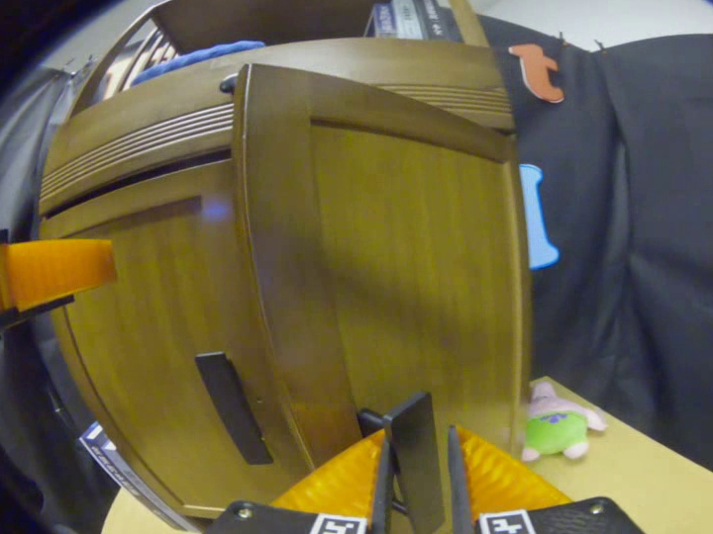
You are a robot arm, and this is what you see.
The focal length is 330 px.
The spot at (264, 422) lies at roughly 26 centimeters from the camera.
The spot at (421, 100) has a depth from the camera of 24 centimeters.
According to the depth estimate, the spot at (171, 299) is 25 centimeters from the camera.
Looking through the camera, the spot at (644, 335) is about 63 centimeters away.
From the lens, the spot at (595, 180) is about 65 centimeters away.
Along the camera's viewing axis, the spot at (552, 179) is 65 centimeters out.
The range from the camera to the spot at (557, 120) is 64 centimeters.
